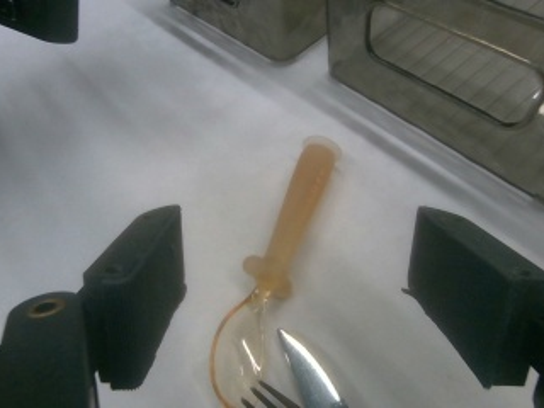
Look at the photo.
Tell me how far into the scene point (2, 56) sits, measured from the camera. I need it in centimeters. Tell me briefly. Approximately 30.7 cm.
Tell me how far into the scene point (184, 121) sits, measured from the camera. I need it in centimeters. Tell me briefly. Approximately 23.4 cm.
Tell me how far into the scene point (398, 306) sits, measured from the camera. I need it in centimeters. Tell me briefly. Approximately 15.7 cm.
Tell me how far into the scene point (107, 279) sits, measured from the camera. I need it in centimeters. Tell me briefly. Approximately 6.5 cm.
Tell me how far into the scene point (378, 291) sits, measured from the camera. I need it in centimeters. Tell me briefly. Approximately 16.2 cm.
